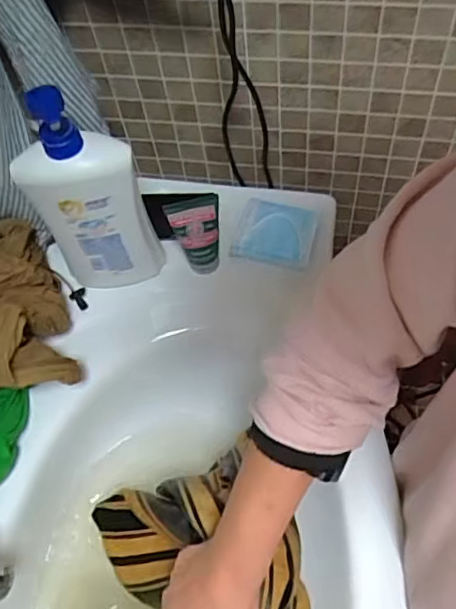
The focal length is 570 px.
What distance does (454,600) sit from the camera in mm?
400

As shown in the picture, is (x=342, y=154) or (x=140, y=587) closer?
(x=140, y=587)

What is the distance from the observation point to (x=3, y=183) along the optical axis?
61.7 cm

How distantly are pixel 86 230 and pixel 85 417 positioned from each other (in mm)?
234

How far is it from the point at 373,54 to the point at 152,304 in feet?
1.395

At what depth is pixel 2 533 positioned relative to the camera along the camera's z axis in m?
0.651

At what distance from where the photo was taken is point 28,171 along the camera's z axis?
0.530 metres

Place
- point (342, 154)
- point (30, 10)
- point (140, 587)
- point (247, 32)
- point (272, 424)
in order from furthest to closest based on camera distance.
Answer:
point (342, 154)
point (247, 32)
point (140, 587)
point (30, 10)
point (272, 424)

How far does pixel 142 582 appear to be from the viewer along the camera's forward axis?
62.7 cm

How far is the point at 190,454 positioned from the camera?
2.421ft

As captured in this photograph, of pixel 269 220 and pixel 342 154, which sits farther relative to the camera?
pixel 342 154

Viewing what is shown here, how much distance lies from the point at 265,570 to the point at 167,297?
358mm

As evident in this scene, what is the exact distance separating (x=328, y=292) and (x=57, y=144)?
0.290 metres

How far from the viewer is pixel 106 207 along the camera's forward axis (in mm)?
574

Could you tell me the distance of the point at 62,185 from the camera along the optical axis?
21.16 inches

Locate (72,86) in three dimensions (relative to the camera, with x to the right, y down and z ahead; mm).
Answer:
(-157, -221, 563)

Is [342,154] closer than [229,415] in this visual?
No

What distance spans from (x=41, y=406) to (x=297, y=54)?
54.0cm

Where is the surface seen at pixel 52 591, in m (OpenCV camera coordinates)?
(-0.194, 0.315, 0.667)

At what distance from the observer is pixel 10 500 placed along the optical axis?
2.195 ft

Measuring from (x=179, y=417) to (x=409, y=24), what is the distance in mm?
559

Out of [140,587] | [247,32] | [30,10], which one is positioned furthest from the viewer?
[247,32]

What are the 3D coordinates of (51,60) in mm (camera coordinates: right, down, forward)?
(-171, -236, 535)
